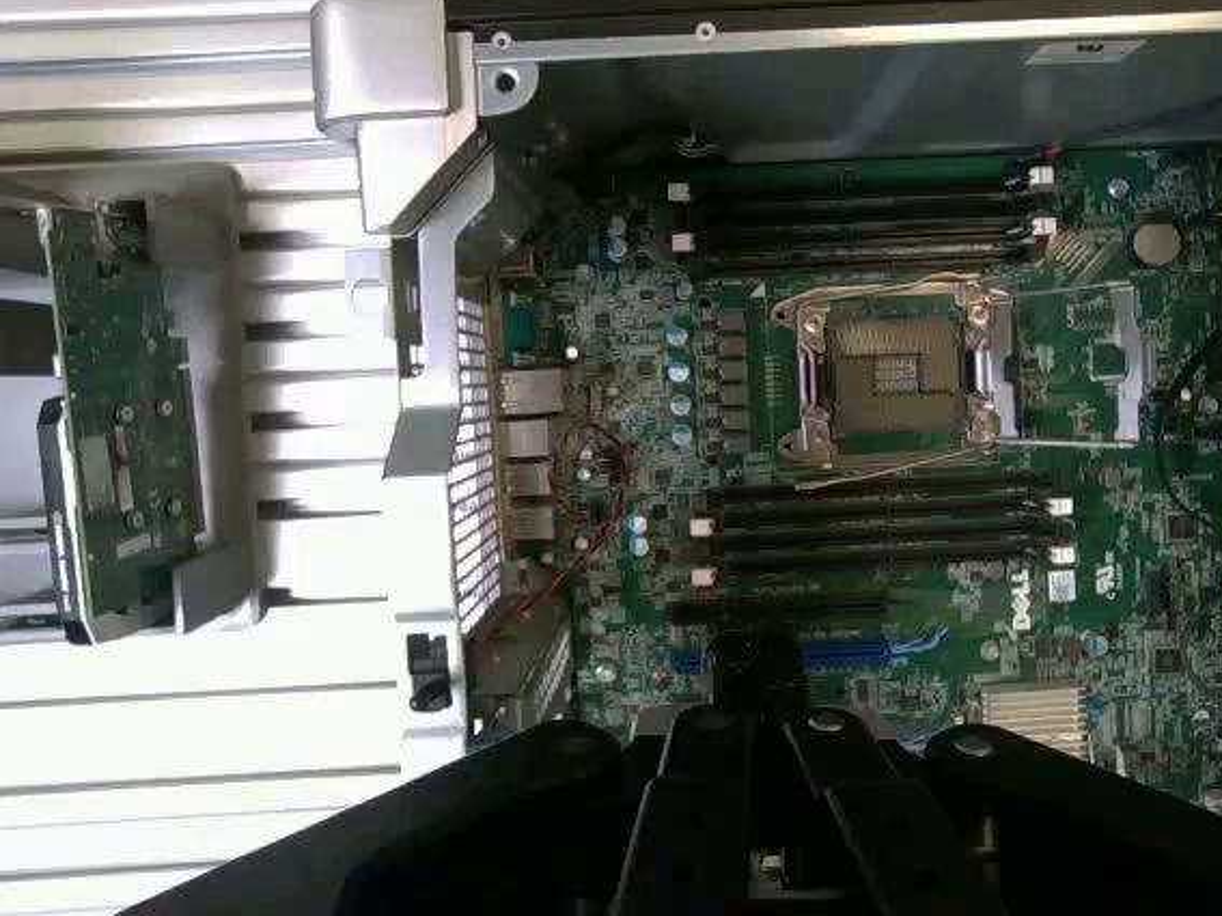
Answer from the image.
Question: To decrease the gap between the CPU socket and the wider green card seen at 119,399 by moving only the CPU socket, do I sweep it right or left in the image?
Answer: Left

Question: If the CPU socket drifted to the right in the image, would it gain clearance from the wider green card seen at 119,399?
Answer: Yes

